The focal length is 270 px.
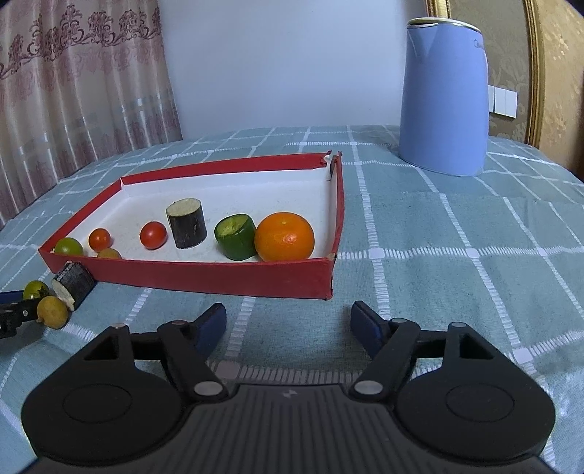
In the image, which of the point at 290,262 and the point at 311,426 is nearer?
the point at 311,426

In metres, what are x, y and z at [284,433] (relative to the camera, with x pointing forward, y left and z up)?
(0.043, 0.001, -0.037)

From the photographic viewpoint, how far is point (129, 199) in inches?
14.17

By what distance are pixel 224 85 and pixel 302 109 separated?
39.4 centimetres

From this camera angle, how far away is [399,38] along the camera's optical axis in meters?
0.69

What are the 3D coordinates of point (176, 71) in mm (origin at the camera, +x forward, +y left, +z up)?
(1104, 567, 858)

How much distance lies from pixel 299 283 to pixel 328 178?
182 mm

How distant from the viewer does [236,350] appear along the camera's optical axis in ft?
0.50

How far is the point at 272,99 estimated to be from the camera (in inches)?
40.79

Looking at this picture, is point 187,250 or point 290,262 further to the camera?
point 187,250

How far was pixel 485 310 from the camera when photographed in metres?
0.14

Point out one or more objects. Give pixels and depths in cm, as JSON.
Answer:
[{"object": "tray", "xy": [204, 278], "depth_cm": 17.7}]

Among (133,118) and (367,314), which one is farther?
(133,118)

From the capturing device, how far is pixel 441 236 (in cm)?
21.5

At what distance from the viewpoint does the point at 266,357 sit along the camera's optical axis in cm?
14.5

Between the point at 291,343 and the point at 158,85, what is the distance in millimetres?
1489

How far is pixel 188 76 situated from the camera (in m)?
1.10

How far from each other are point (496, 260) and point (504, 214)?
0.312 feet
